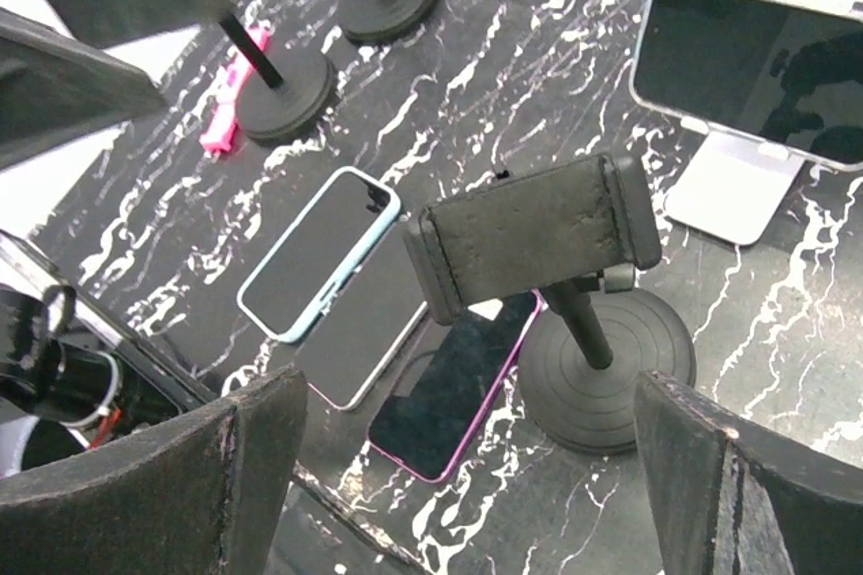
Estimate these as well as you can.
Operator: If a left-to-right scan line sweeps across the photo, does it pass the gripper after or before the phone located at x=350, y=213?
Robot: after
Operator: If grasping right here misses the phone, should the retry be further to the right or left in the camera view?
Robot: left
